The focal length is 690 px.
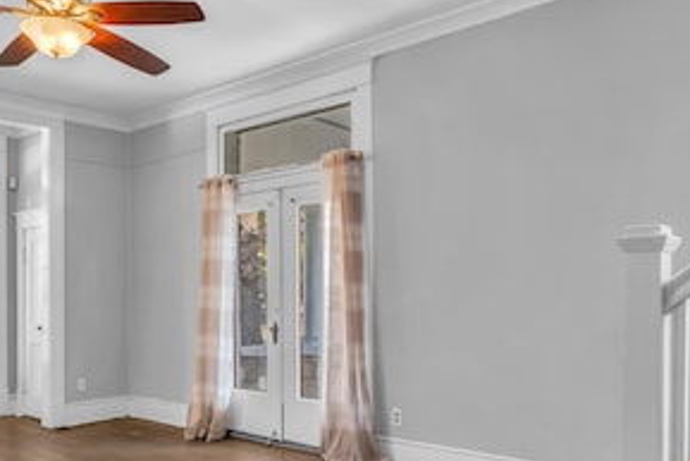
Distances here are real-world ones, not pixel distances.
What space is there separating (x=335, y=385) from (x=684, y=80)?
2.68 m

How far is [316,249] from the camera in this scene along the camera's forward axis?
5.22 m

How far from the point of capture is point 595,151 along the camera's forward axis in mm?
3766

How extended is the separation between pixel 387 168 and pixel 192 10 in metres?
1.84

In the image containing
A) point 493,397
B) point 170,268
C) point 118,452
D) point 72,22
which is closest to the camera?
point 72,22

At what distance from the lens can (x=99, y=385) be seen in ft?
20.6

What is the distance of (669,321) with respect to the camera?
2521 mm

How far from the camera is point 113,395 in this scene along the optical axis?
6389mm

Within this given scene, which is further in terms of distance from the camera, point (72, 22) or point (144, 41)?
point (144, 41)

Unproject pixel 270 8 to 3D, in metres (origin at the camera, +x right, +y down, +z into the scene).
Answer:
(-0.45, -1.30, 4.25)

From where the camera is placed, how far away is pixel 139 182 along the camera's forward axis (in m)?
6.66

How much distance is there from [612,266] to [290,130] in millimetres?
2829

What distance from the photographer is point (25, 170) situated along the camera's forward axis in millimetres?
6818

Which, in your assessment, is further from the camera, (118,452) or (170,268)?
(170,268)

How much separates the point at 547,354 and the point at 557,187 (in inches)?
36.6

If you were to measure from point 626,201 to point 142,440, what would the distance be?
403cm

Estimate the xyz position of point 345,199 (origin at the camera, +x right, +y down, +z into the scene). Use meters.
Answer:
(-0.01, -0.19, 4.68)

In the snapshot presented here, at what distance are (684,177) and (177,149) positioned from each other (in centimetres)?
427

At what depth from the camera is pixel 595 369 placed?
3624 mm

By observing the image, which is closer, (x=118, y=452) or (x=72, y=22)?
(x=72, y=22)

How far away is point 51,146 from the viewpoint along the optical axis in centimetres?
622

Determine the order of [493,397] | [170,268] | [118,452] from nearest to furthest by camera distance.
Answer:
[493,397]
[118,452]
[170,268]

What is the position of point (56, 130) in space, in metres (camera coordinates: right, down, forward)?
(-2.61, -0.88, 6.23)
